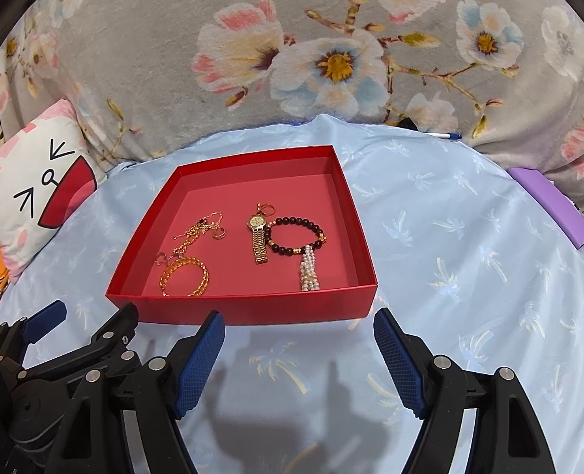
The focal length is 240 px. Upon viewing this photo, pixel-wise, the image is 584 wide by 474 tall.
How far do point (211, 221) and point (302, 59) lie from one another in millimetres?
320

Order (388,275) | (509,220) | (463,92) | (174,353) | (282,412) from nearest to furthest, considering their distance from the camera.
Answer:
1. (174,353)
2. (282,412)
3. (388,275)
4. (509,220)
5. (463,92)

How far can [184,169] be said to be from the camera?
13.69 inches

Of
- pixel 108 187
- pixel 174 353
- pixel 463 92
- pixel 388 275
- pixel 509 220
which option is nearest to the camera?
pixel 174 353

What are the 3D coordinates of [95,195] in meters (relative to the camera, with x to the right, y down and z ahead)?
(-0.423, -0.098, 0.396)

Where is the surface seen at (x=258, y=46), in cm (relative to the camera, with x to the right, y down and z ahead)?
(-6.1, -33.2, 32.6)

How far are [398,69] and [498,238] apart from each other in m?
0.334

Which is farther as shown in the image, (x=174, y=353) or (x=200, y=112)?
(x=200, y=112)

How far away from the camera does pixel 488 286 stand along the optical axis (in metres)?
0.196

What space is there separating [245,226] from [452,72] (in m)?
0.466

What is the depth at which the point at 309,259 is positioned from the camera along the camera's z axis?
0.738 ft

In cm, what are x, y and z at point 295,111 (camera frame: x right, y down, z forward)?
(0.6, -25.1, 44.3)

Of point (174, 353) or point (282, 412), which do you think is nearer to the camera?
point (174, 353)

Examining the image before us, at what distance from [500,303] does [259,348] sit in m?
0.245

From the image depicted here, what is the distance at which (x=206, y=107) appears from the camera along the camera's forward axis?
427mm

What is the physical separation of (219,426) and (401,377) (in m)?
0.144

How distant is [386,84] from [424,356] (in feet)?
1.528

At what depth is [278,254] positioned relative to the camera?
257mm

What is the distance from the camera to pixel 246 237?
28.2 centimetres

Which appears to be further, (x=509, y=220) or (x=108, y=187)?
(x=108, y=187)

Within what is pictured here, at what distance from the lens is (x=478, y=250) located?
22.8 cm

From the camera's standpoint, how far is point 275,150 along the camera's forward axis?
0.334 meters

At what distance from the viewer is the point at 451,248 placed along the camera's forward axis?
239 mm
